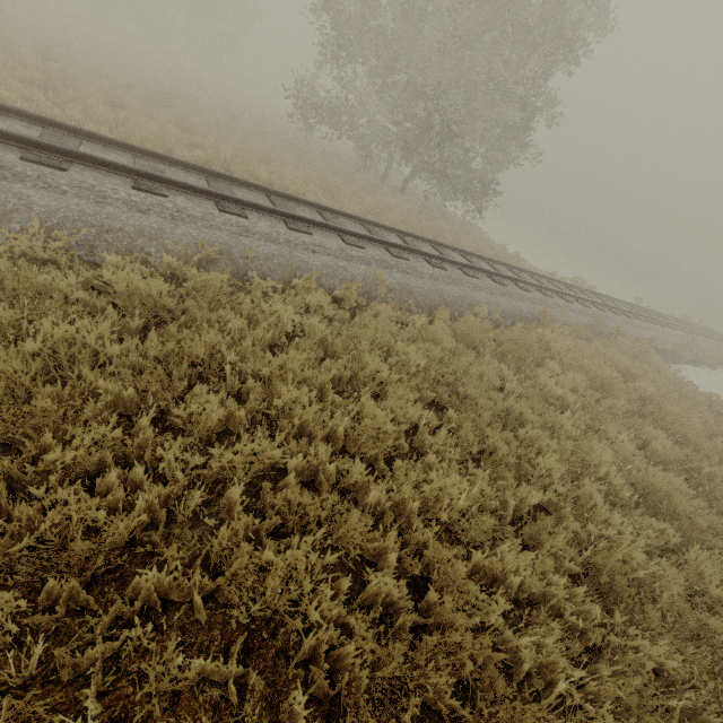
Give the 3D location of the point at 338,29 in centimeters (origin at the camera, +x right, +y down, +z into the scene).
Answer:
(-97, -1390, 1516)

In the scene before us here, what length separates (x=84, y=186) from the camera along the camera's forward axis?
18.2 ft

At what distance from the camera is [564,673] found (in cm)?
287

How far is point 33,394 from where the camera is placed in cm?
316

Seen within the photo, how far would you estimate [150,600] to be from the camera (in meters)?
2.44

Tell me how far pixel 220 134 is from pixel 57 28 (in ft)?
39.5

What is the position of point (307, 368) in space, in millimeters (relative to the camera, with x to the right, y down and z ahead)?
(-681, 93, 4586)

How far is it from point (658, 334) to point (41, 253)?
22386 millimetres

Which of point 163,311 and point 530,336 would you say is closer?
point 163,311

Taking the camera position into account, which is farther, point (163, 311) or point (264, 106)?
point (264, 106)

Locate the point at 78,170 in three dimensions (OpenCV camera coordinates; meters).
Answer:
(-4.56, -3.09, 5.83)

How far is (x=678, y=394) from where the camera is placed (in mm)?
10688

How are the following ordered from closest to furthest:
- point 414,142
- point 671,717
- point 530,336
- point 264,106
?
point 671,717, point 530,336, point 414,142, point 264,106

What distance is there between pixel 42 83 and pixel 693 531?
17598 mm

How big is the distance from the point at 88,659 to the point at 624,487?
20.7 feet

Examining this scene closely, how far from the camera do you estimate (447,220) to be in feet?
62.8

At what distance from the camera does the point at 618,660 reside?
3215mm

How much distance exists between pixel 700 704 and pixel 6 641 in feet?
17.4

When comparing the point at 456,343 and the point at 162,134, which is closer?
the point at 456,343

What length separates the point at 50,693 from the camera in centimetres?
201

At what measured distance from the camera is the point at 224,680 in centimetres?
231

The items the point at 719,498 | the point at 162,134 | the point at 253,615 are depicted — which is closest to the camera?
the point at 253,615
